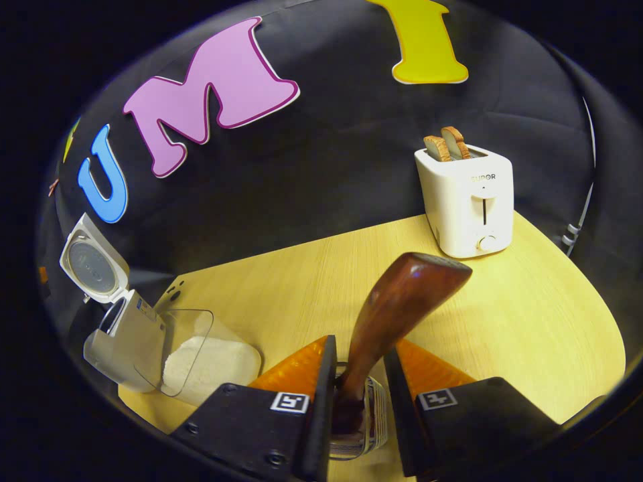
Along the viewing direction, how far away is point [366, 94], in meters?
About 0.267 meters
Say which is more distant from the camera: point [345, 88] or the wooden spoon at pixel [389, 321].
Point [345, 88]
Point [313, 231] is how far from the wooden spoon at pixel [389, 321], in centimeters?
About 42.4 centimeters
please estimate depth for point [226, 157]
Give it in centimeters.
About 35.2 centimeters
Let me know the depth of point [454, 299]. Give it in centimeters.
About 22.0 centimeters
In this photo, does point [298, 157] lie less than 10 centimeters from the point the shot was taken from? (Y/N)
N
